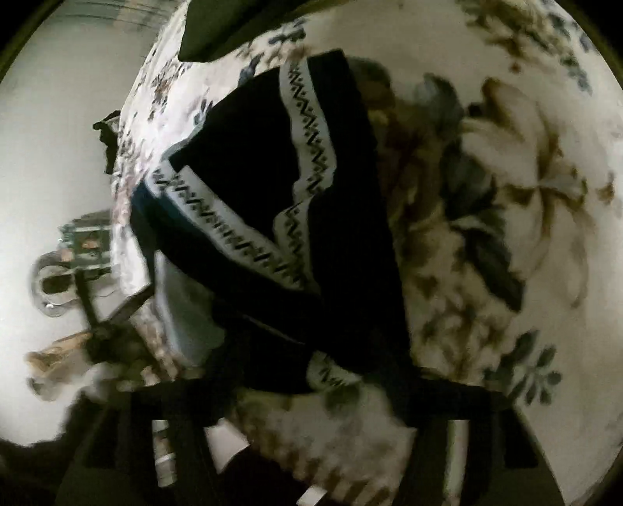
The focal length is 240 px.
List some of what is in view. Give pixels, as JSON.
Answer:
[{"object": "white waistband", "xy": [312, 129]}, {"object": "small black garment", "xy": [335, 218]}]

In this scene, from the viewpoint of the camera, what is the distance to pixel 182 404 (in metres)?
0.062

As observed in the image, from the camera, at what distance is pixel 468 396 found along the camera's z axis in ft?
0.203
